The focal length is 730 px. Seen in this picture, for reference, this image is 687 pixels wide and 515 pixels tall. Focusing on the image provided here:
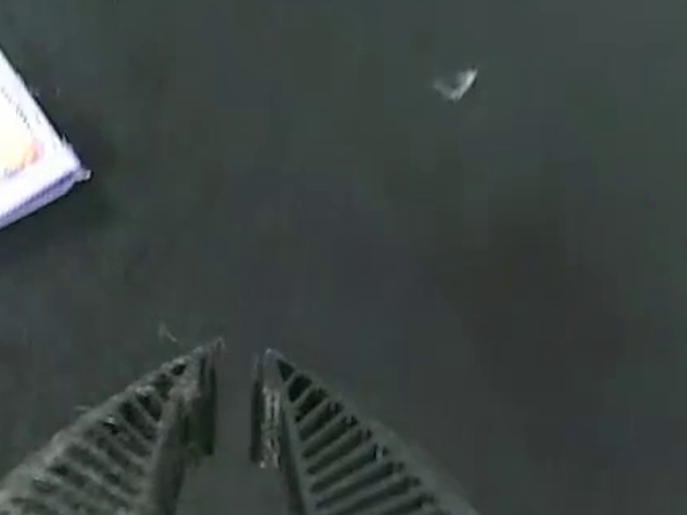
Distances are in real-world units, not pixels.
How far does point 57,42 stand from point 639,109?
0.937ft

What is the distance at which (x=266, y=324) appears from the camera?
324 millimetres

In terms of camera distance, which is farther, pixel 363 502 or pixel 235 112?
pixel 235 112

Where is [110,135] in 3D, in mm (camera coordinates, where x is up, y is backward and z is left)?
(55, -321, 104)

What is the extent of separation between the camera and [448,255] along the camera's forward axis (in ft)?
1.151

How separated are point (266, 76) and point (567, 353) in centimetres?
19.2

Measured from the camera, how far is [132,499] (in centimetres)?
9.2

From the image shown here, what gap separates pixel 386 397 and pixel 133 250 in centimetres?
13.0

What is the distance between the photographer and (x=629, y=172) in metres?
0.381

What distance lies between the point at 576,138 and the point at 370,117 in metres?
0.105

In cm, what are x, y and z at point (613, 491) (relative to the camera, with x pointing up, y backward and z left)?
(-10.7, -35.1, -12.2)

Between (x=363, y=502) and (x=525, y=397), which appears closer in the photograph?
(x=363, y=502)

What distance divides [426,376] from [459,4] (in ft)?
0.606

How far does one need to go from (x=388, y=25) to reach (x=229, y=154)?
0.104 meters

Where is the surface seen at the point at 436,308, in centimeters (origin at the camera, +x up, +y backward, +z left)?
(-2.4, -34.5, -4.3)

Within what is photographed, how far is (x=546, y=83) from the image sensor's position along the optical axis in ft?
1.242

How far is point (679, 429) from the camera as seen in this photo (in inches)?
14.39

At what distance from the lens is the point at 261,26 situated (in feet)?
1.138

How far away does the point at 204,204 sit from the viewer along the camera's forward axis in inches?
12.84

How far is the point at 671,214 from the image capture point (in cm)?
38.3

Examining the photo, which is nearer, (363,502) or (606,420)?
(363,502)
